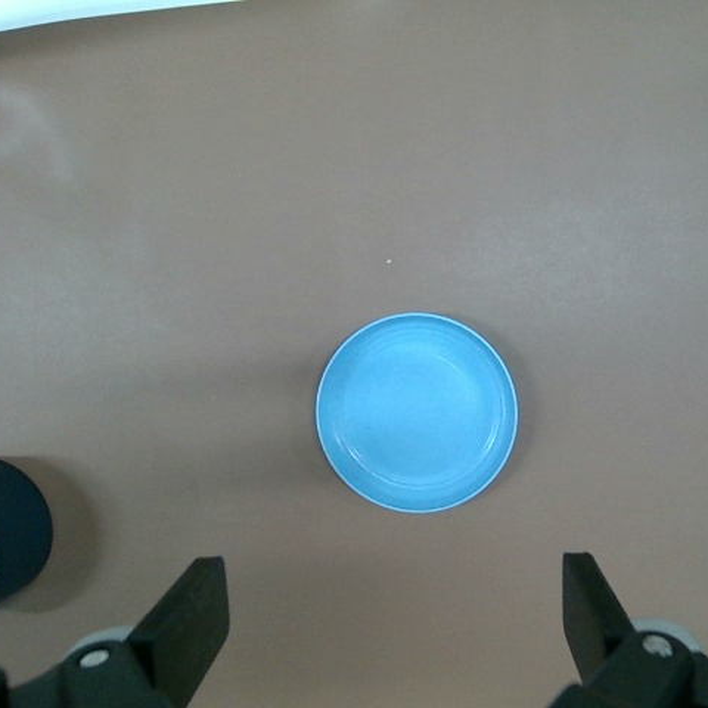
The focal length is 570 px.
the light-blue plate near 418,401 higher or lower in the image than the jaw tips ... higher
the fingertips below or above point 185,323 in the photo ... below
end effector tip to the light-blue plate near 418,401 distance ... 411 mm
